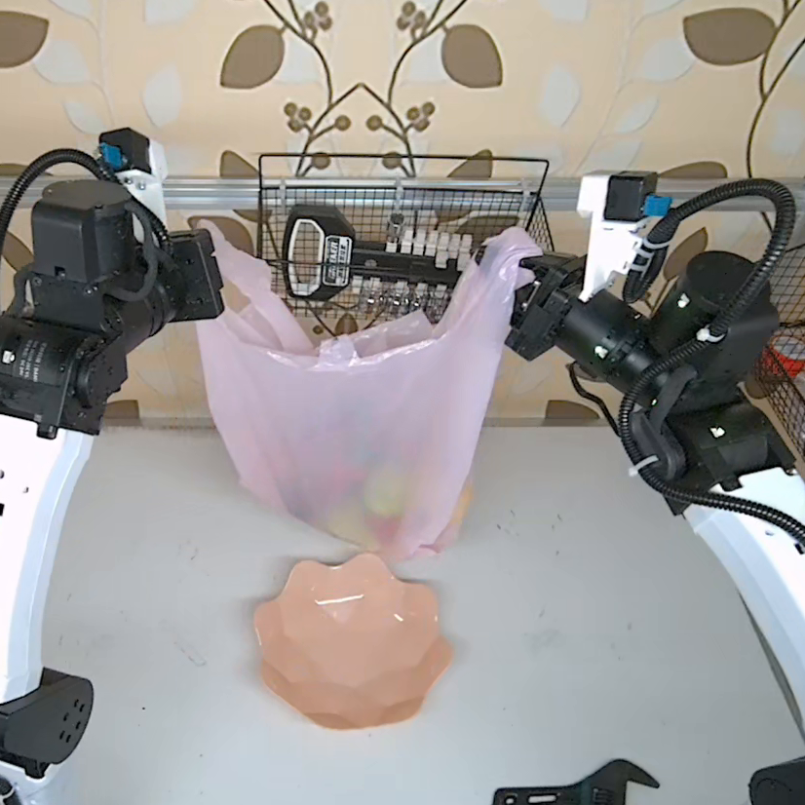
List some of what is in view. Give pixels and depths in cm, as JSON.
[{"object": "black adjustable wrench", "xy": [604, 789], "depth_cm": 83.7}]
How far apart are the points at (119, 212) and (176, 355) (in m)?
0.706
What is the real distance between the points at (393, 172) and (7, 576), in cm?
73.7
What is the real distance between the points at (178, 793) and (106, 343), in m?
0.704
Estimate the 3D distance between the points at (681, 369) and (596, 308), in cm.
8.4
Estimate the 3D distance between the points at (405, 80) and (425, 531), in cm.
52.9
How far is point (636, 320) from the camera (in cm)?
55.8
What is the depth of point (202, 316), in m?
0.590
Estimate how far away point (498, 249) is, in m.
0.604
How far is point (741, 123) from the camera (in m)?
0.879
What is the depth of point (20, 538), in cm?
44.8
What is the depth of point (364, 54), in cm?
82.0
